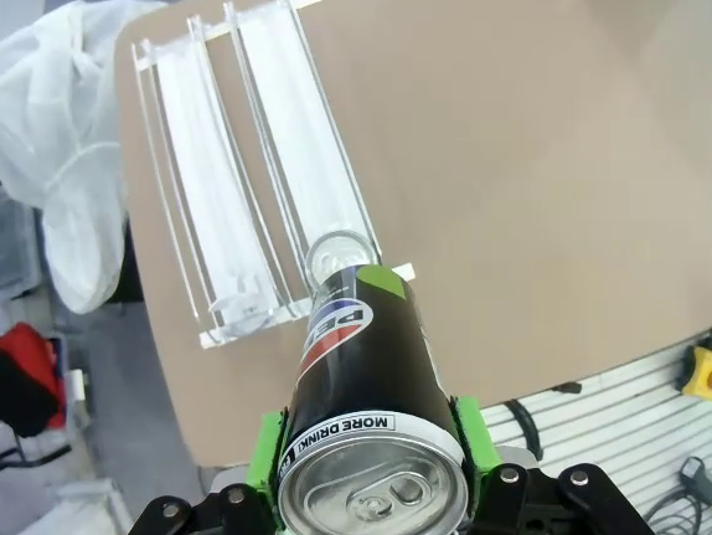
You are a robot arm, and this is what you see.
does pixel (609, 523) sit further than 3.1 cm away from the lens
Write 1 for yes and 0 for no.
1

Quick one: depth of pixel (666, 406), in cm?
Roughly 60.2 cm.

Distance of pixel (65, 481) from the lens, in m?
1.407 m, roughly.

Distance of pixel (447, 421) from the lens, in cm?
That's 11.6 cm.

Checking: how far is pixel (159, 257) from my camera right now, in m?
Around 0.490 m.

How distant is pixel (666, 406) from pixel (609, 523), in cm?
Close to 72.3 cm.

